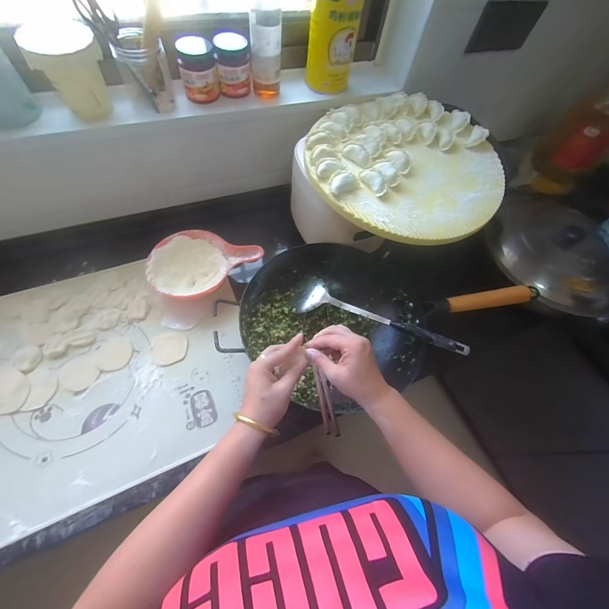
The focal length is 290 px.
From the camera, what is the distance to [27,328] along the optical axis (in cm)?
56.6

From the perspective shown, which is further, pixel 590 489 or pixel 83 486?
pixel 590 489

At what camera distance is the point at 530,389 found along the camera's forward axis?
0.917m

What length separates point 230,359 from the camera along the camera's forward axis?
1.872ft

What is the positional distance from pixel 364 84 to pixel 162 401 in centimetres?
85.7

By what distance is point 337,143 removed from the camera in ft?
1.923

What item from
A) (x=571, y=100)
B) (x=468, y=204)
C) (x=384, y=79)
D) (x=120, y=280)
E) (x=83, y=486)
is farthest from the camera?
(x=571, y=100)

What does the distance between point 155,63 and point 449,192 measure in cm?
59.2

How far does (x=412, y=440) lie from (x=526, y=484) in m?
1.081

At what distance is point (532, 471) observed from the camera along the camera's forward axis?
1.000m

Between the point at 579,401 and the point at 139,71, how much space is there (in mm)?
1266

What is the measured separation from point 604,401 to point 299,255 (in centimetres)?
82.8

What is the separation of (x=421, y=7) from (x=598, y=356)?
2.789 ft

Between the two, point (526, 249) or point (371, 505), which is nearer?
point (371, 505)

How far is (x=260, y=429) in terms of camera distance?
0.319m

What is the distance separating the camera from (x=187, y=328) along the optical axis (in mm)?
590

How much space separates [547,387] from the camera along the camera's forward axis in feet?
2.818

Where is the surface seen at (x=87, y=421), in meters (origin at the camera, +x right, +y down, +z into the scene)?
(-0.374, 0.202, 0.495)

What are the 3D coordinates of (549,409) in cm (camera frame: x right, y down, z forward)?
(75.1, 32.2, 87.9)

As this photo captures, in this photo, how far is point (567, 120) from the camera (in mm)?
814

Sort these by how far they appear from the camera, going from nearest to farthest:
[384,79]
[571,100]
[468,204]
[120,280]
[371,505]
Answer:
[371,505] < [468,204] < [120,280] < [384,79] < [571,100]

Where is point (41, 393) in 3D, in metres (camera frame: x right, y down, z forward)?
(-0.466, 0.158, 0.510)

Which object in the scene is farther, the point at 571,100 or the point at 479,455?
the point at 479,455
